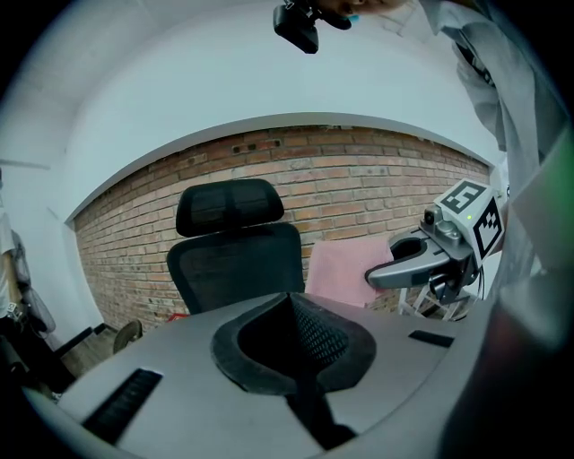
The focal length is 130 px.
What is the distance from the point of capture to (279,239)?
570 millimetres

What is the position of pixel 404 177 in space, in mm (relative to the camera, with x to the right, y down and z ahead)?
(705, -287, 637)

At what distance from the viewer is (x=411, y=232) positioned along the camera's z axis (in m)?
0.173

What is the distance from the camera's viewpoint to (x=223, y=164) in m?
0.584

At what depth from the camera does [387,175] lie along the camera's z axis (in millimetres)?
630

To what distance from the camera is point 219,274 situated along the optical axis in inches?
18.06

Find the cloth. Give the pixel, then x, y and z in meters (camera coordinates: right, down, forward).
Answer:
[340, 270], at (0.072, 0.061, 0.172)

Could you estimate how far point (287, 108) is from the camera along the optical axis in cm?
42.9

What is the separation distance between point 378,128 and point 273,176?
27.04 inches

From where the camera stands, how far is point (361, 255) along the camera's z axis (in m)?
0.167

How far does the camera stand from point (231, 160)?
0.584 meters

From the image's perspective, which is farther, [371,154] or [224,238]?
[371,154]

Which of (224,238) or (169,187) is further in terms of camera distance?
(169,187)

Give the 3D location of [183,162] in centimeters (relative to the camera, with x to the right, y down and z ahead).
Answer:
(-54.3, -33.0, 56.8)

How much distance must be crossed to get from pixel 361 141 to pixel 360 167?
0.515ft

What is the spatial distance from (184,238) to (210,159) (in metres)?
0.424

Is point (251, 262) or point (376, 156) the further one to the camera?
point (376, 156)

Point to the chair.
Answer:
(238,261)

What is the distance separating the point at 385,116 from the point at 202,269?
102.3 centimetres
